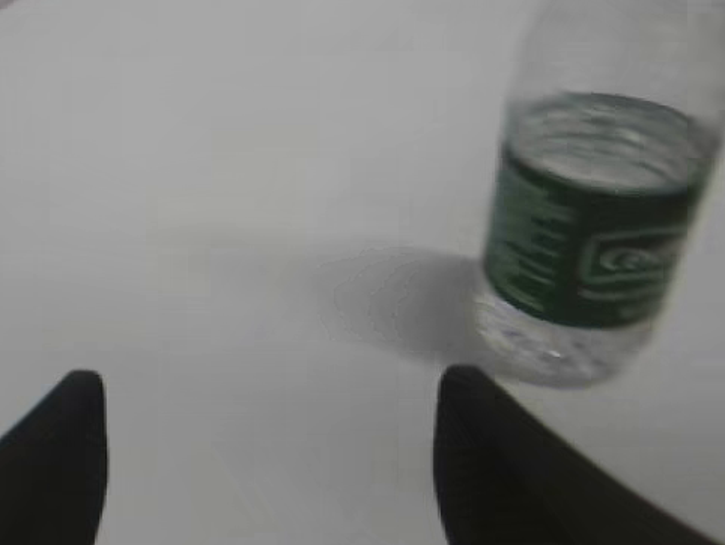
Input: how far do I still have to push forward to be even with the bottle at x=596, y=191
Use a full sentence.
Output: The remaining forward travel before the fingers are even with the bottle at x=596, y=191 is 8.8 cm.
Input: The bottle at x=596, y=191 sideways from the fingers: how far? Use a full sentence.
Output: The left-right offset of the bottle at x=596, y=191 with respect to the end effector is 8.8 cm to the right.
